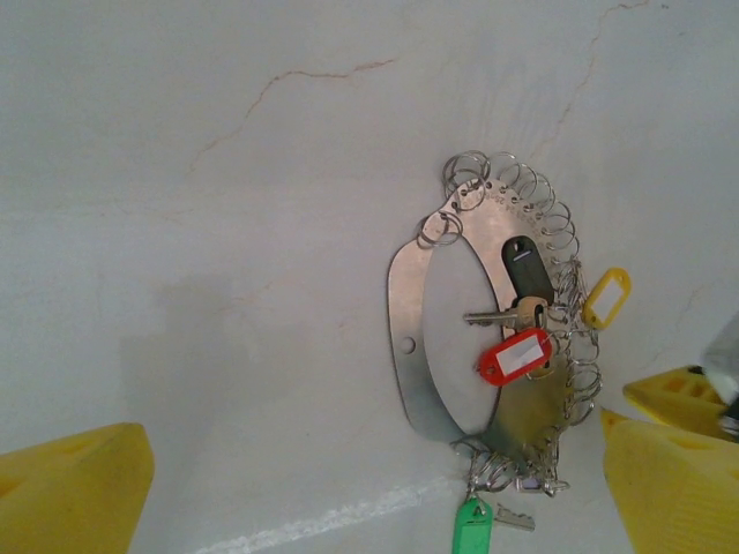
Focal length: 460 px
(1) How far from the camera would you say the black fob at 525,269 is, in millimetres?
Solution: 269 millimetres
(2) I'm trying to tell which is farther from the camera, the table at 231,231 or the green tag at 471,528.
Solution: The green tag
(3) How far into the scene is pixel 523,126, counting from the camera, in millimetres?
Solution: 280 millimetres
(4) Do you think pixel 648,464 or pixel 470,117 is closer to the camera?
Solution: Pixel 648,464
(5) What's the camera depth reading for pixel 506,172, in millimetres?
Solution: 274 millimetres
